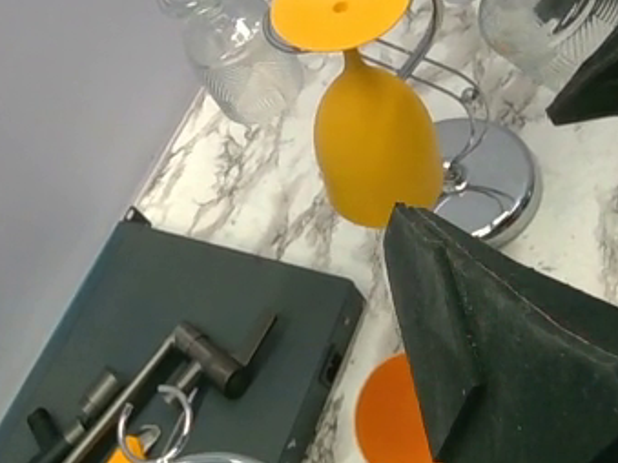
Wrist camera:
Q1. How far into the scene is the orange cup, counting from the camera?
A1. 441 millimetres.

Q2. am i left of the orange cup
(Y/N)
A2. Y.

